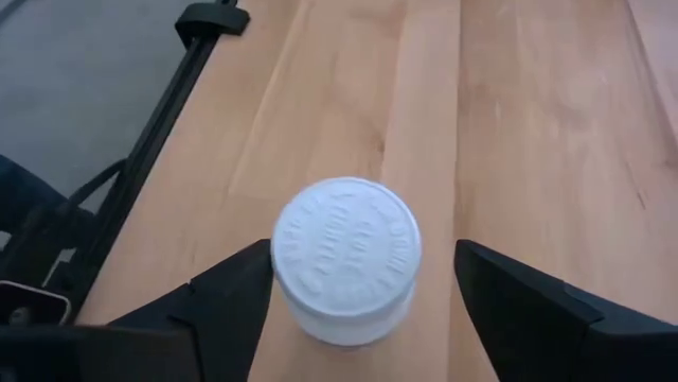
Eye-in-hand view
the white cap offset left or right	Left 0.8 centimeters
